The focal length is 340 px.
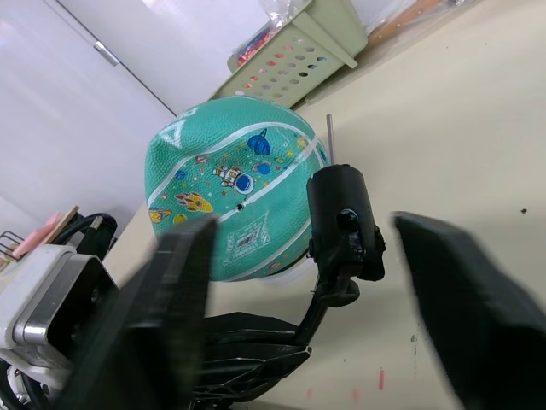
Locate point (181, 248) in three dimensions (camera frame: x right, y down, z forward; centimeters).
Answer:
(-2.2, 1.1, 8.0)

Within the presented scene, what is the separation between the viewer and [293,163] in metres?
0.25

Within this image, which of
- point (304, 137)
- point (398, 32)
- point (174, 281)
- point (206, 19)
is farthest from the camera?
point (206, 19)

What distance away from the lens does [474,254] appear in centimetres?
7.2

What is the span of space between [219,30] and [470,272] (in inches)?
34.96

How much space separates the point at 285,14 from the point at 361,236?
55.3 centimetres

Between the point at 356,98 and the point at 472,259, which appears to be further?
the point at 356,98

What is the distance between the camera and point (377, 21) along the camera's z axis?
1.691ft

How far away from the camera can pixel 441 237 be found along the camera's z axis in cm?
7.8

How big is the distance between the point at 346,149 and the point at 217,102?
17.8 centimetres

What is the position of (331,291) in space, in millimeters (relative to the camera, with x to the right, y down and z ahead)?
(18, 27, 102)

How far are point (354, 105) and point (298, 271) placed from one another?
252 mm

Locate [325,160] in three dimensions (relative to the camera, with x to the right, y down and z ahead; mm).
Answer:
(41, -34, 265)

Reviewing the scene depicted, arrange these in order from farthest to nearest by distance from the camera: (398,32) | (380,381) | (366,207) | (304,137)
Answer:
(398,32), (304,137), (380,381), (366,207)

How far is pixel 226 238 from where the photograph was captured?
291 millimetres

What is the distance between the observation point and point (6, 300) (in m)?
0.14

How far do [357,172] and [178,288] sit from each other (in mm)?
68

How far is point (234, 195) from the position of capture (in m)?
0.29

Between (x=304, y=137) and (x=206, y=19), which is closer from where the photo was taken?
(x=304, y=137)

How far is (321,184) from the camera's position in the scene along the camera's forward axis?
0.11 m

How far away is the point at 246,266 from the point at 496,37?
0.34m

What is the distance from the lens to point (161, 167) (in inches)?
11.38
